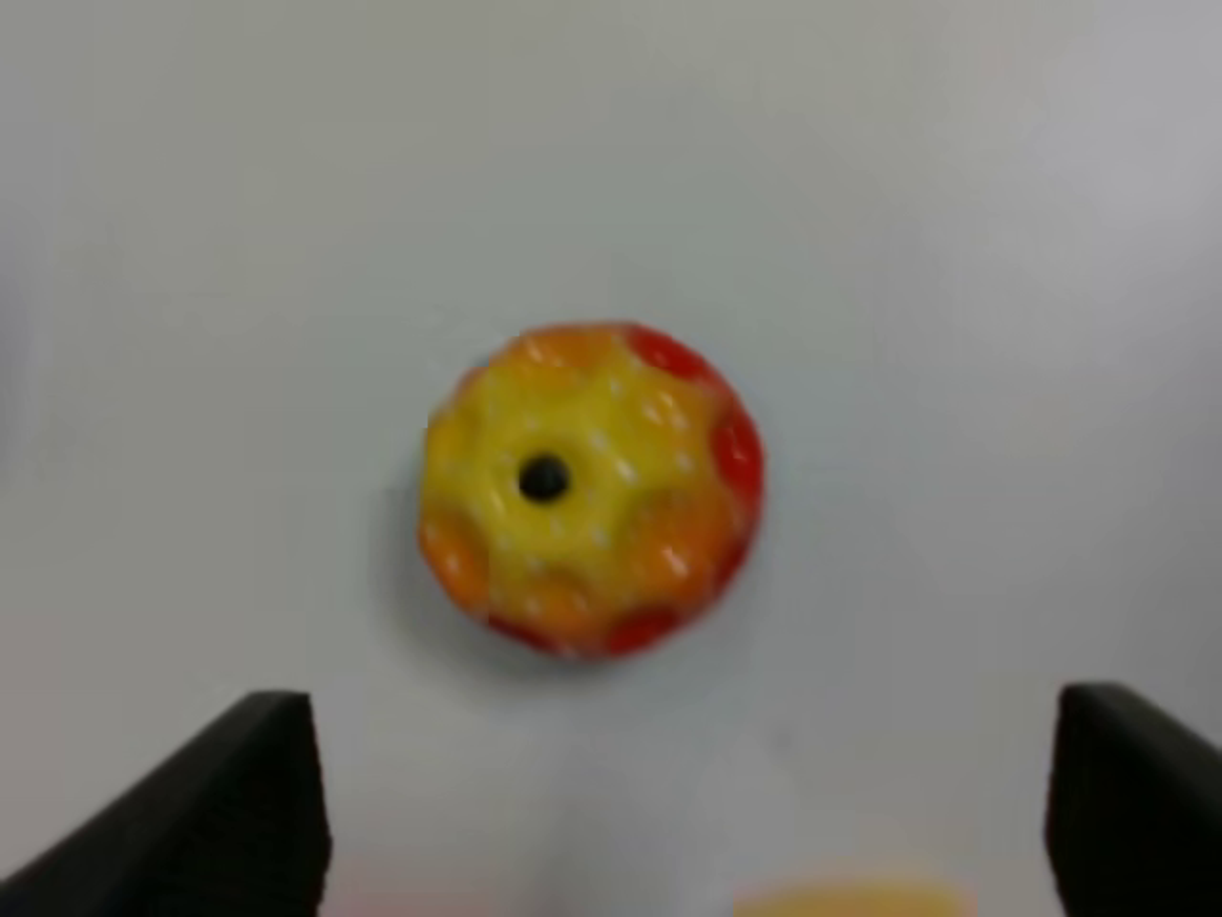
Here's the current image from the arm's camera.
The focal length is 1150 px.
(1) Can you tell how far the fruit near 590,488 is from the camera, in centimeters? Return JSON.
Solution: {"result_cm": 20.1}
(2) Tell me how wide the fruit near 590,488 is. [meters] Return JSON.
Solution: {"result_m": 0.063}
